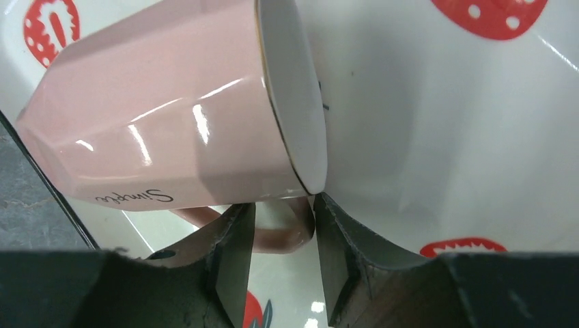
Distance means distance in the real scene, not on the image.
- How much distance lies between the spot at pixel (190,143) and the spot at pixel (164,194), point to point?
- approx 0.029m
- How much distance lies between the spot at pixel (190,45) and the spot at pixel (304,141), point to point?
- approx 0.049m
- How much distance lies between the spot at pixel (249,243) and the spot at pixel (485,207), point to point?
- approx 0.108m
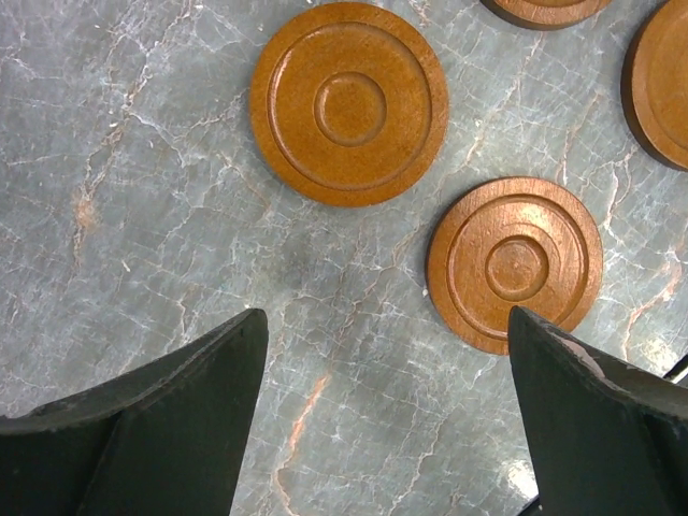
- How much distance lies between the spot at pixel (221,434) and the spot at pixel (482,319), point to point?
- approx 0.200m
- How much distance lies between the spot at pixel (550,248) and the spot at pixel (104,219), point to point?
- approx 0.261m
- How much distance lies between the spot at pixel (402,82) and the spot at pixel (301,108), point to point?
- approx 0.058m
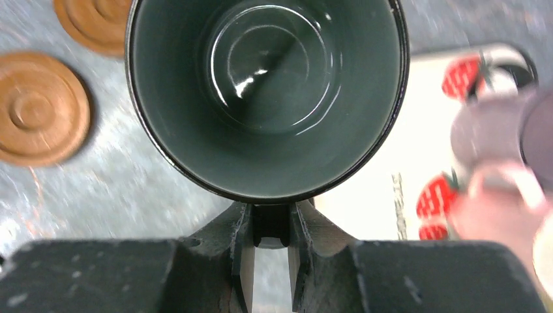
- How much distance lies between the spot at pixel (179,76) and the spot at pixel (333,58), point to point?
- approx 0.064m
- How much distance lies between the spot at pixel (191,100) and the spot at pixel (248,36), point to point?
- approx 0.038m
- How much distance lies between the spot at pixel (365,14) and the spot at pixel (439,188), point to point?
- approx 0.283m
